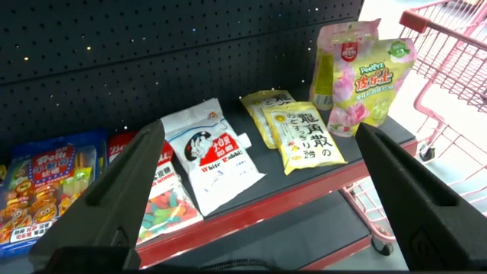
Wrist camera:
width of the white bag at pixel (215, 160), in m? roughly 0.124m
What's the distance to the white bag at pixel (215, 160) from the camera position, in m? It's 0.482m away.
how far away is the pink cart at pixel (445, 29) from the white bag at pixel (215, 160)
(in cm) Close to 53.1cm.
